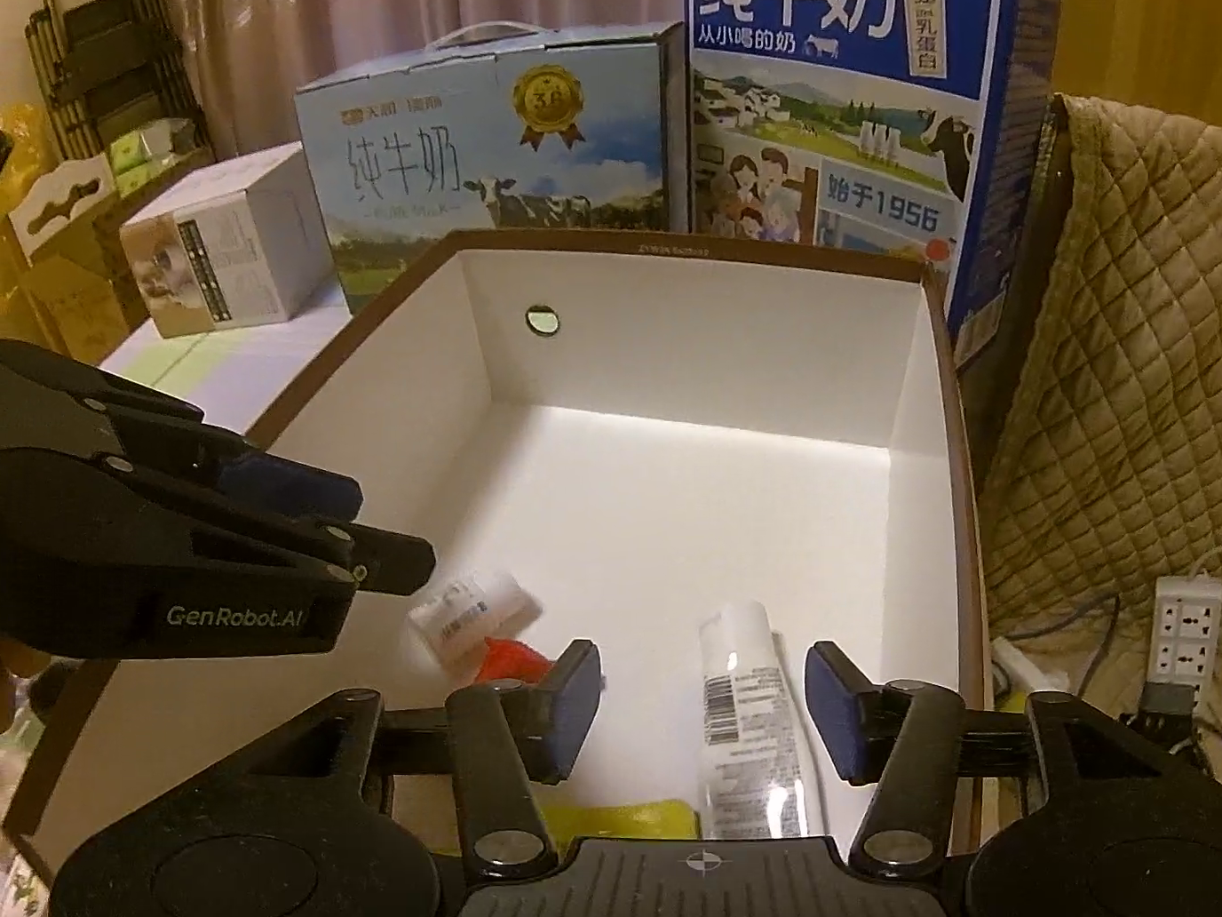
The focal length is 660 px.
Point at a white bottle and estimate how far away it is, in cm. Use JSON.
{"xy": [474, 605], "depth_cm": 26.3}
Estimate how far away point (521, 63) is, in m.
0.336
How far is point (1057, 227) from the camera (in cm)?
38.8
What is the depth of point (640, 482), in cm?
34.6
